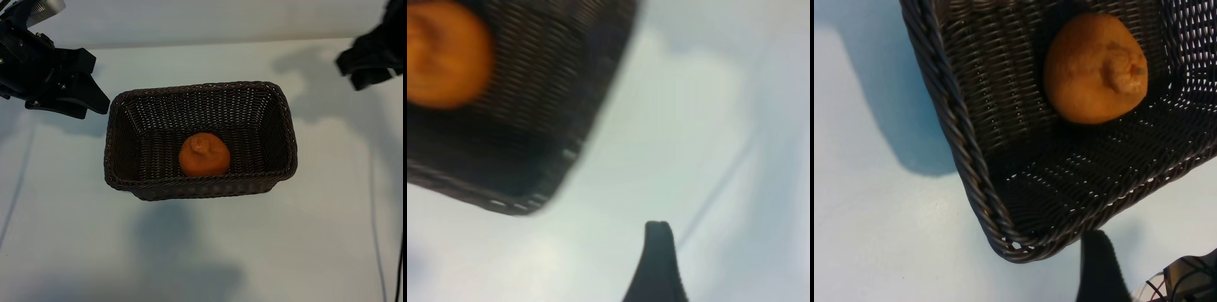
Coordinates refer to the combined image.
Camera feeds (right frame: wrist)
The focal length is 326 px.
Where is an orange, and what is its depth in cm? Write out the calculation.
Pixel: (1094, 69)
Edges: (1064, 27), (1122, 115)
Apparent span = sqrt((1122 - 1064)^2 + (115 - 27)^2) = 105 px
True span: about 7.9 cm
Distance = focal length * true span / apparent span = 326 * 7.9 / 105 = 24.5 cm
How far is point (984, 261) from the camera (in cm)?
27.5
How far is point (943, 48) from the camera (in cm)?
15.4
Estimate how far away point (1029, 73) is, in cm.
24.8
